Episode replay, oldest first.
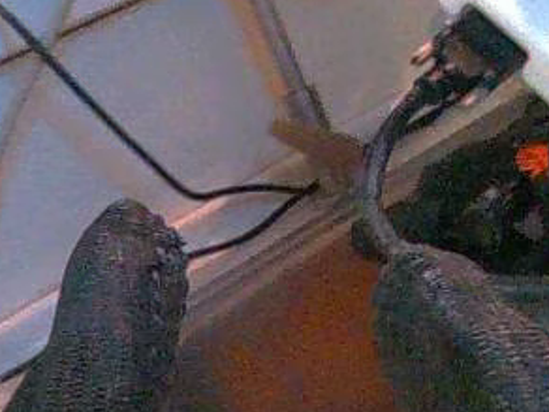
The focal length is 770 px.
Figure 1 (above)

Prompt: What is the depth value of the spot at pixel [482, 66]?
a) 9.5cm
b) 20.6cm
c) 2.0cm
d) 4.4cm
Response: b)

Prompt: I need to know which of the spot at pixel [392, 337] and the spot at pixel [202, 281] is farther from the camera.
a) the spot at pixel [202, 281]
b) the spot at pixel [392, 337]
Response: a)

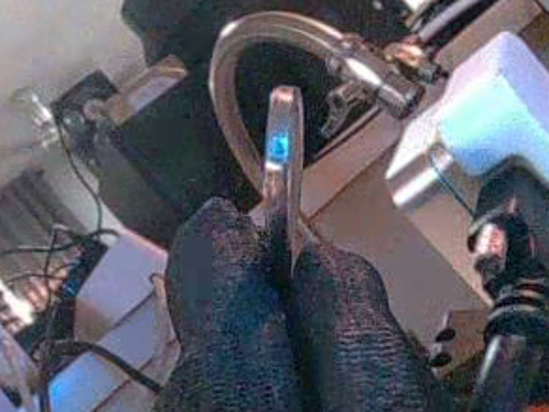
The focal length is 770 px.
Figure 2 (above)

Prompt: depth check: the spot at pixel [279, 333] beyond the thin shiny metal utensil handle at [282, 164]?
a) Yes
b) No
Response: b)

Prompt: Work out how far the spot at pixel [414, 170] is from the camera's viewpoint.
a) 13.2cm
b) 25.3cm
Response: a)

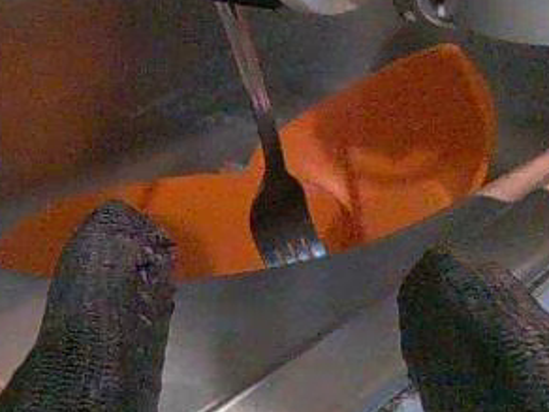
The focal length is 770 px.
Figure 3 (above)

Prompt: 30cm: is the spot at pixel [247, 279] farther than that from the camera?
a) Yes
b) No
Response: b)

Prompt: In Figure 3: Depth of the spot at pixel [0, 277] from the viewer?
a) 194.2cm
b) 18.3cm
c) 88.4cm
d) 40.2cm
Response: b)

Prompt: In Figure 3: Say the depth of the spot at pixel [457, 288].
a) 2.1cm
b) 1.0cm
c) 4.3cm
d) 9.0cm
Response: d)

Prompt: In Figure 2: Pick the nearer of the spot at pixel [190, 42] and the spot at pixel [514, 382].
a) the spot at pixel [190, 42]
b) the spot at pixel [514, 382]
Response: b)

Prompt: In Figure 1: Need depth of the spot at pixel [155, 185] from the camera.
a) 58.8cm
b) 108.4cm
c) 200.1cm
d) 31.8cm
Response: a)

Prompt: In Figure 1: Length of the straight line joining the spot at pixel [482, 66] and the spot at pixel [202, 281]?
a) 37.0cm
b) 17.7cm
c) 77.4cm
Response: a)

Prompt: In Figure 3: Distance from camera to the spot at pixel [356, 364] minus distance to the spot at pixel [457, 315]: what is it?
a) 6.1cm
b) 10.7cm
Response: a)

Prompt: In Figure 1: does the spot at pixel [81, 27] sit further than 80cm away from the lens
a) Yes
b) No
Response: b)

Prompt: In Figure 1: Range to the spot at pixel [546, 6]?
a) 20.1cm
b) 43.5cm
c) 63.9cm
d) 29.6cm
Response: a)

